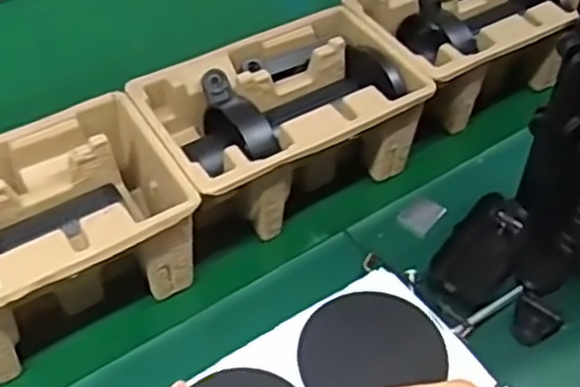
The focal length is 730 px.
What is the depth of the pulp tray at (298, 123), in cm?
63.7
